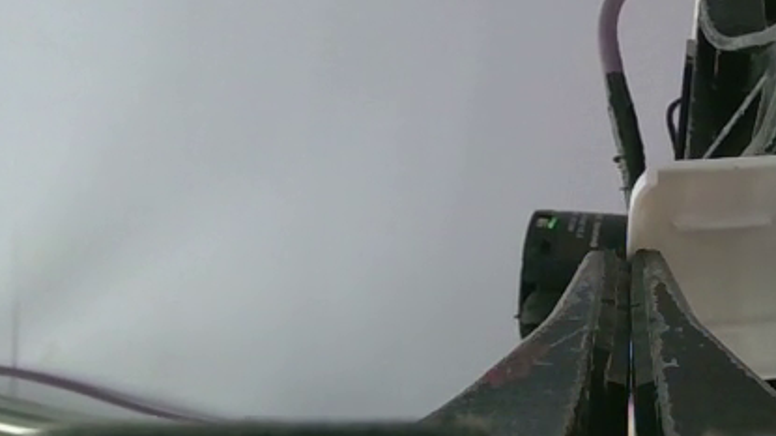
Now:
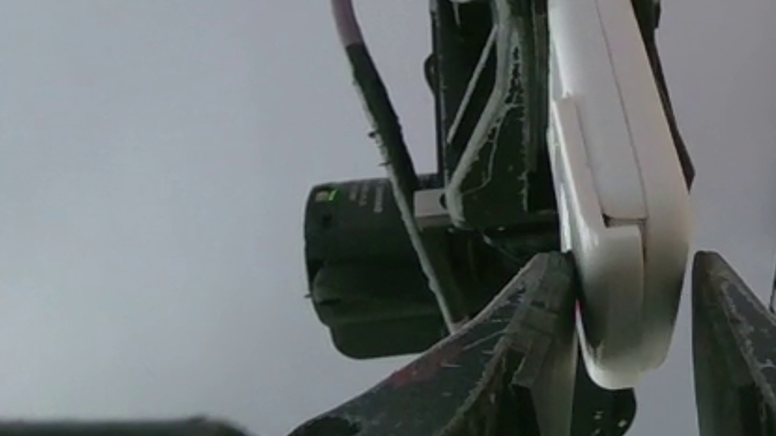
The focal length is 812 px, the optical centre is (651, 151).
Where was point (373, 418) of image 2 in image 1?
on the gripper
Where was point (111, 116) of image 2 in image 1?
[347, 88]
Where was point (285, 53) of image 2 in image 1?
[511, 64]
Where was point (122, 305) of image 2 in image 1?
[307, 260]
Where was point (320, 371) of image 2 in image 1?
[460, 367]
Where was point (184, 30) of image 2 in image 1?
[430, 25]
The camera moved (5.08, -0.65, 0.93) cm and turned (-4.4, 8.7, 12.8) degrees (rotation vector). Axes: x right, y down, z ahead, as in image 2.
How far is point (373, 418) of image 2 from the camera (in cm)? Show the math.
Match in image 1: it moves with the camera, so can't triangulate
Depth by eye ~ 7.3 cm
